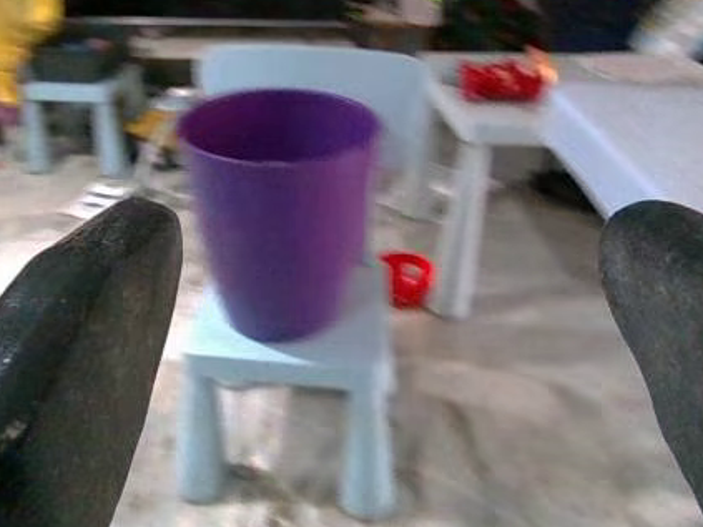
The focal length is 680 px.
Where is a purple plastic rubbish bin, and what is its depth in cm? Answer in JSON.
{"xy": [290, 208], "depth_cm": 84.0}
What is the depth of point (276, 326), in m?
0.930
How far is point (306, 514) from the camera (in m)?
1.034
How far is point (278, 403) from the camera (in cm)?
123.5
